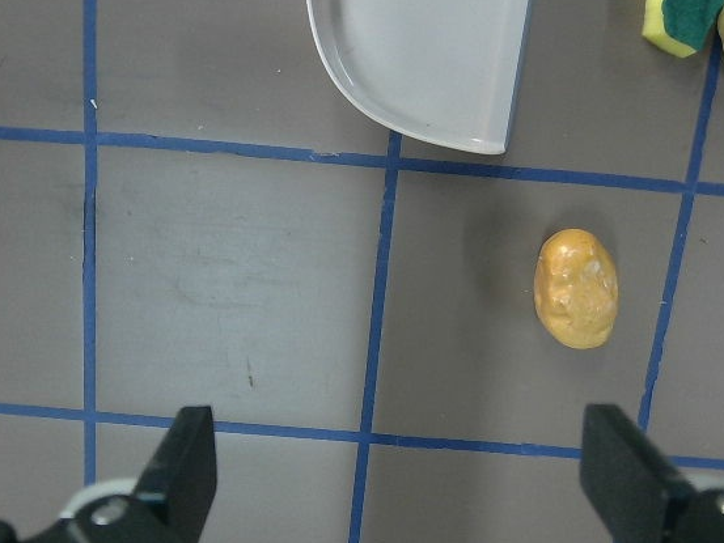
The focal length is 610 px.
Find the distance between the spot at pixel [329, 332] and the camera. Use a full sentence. The estimated depth of the spot at pixel [329, 332] from the camera is 51.0 centimeters.
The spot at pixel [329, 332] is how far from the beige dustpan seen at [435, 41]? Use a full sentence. The distance of the beige dustpan seen at [435, 41] from the spot at pixel [329, 332] is about 24.4 centimeters.
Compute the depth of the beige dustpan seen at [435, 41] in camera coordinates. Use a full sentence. From the viewpoint of this photo, the beige dustpan seen at [435, 41] is 46.2 centimeters away.
